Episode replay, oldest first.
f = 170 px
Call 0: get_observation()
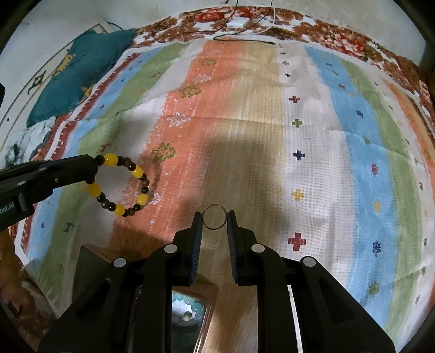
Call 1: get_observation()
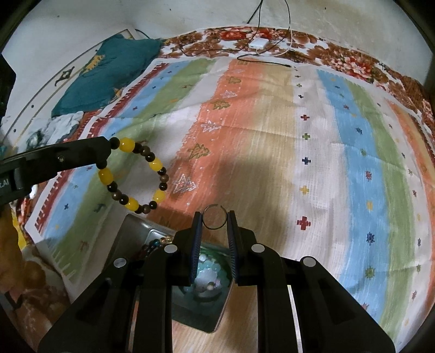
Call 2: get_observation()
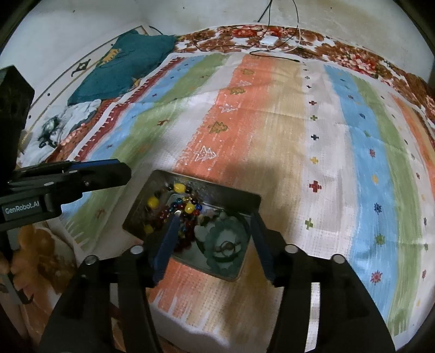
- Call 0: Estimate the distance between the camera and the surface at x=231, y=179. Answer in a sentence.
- Seen from the camera, the surface at x=231, y=179 lies at a depth of 206 millimetres.
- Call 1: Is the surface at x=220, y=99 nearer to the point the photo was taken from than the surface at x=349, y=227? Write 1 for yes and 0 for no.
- 0
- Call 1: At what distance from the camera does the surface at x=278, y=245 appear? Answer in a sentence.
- Looking through the camera, the surface at x=278, y=245 is about 196 millimetres away.
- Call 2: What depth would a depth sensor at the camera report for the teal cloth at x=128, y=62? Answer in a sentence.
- The teal cloth at x=128, y=62 lies at roughly 541 millimetres from the camera.
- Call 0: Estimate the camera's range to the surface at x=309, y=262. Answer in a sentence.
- Along the camera's viewing axis, the surface at x=309, y=262 is 63 millimetres out.
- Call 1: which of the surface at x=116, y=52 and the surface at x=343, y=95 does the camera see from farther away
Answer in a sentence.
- Between the surface at x=116, y=52 and the surface at x=343, y=95, the object deeper in the scene is the surface at x=116, y=52.
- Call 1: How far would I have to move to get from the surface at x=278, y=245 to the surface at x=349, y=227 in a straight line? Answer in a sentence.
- Going straight from the surface at x=278, y=245 to the surface at x=349, y=227 covers 120 millimetres.
